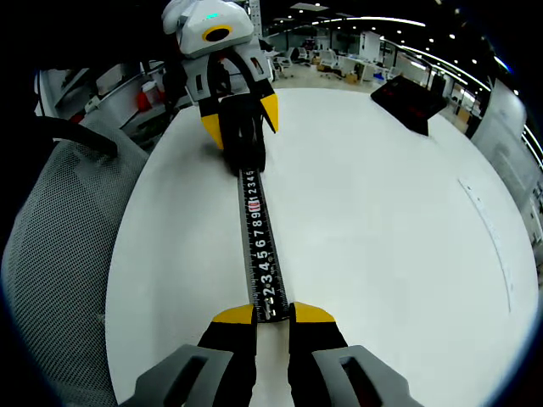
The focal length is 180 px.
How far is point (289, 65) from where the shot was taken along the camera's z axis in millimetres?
3644

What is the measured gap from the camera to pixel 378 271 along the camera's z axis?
13.4 centimetres

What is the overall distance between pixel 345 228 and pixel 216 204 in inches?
5.27

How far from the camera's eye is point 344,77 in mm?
2982

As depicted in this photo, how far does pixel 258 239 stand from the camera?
148 millimetres

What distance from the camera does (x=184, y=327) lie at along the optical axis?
4.51 inches

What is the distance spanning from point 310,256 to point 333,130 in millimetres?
227

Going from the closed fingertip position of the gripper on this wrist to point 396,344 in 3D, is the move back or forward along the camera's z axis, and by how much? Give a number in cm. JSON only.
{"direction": "back", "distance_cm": 3.2}

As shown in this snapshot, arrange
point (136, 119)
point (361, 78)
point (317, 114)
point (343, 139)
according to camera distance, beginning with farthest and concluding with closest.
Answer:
point (361, 78) > point (136, 119) > point (317, 114) > point (343, 139)

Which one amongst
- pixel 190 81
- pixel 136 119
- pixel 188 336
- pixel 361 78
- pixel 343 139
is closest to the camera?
pixel 188 336

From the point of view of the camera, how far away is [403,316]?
107 mm

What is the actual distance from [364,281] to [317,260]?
0.150 ft

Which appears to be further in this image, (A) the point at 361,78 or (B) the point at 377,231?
(A) the point at 361,78

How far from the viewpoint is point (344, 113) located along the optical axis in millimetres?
312

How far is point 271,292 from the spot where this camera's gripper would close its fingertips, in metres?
0.011

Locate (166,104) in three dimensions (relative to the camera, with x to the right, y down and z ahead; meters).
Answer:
(-0.620, -0.653, 0.763)

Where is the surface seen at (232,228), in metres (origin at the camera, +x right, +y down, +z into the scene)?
(-0.038, 0.012, 0.168)

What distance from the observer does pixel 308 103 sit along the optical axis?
34.4 centimetres

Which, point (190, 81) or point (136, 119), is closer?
point (190, 81)

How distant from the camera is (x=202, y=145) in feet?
0.863

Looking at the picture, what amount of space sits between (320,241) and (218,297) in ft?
0.327

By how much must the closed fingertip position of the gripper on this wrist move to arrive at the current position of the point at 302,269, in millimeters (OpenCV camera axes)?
(20, -18, 17)

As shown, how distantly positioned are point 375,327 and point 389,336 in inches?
0.67

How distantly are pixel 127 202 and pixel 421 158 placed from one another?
51.5 centimetres

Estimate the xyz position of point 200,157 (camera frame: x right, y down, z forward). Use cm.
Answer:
(-10.8, -8.8, 24.3)

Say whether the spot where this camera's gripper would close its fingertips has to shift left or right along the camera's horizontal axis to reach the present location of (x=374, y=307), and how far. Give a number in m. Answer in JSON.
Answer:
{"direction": "right", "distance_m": 0.079}

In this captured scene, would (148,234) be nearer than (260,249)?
No
